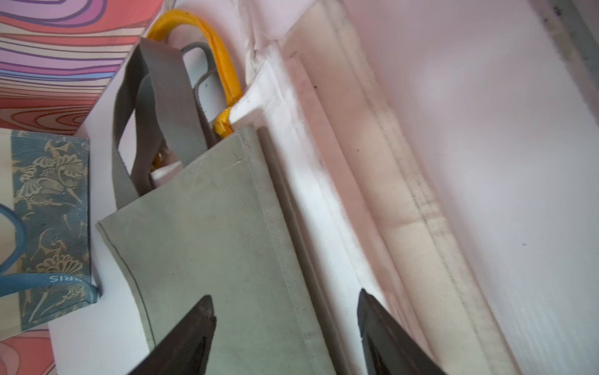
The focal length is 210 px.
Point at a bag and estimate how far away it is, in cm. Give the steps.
Position in the image: (44, 229)
Endpoints: (48, 134), (48, 321)
Size in the image = 321 - 134 = 187 px
Actual size ≈ 34.3 cm
Depth = focal length · actual size / size in the image = 210 · 34.3 / 187 = 38.5 cm
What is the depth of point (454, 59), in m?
0.150
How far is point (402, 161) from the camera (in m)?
0.157
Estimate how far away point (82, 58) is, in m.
0.373
